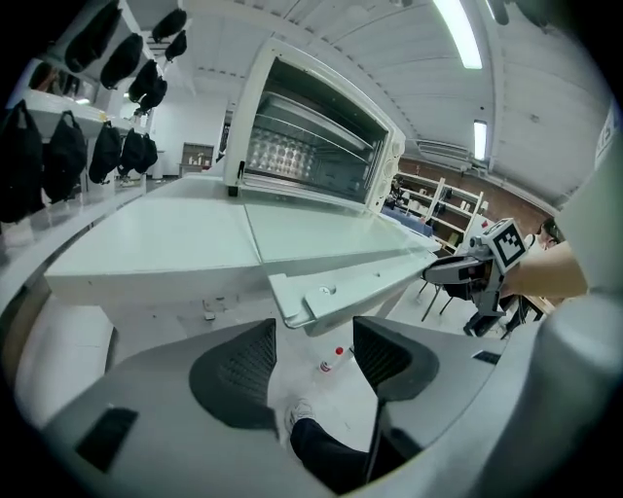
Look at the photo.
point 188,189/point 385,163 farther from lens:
point 385,163
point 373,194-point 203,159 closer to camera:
point 373,194
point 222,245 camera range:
9 centimetres
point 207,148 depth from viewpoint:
303 centimetres
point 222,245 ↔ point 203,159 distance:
482 centimetres
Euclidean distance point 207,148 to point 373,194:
476 centimetres
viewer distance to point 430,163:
304 centimetres
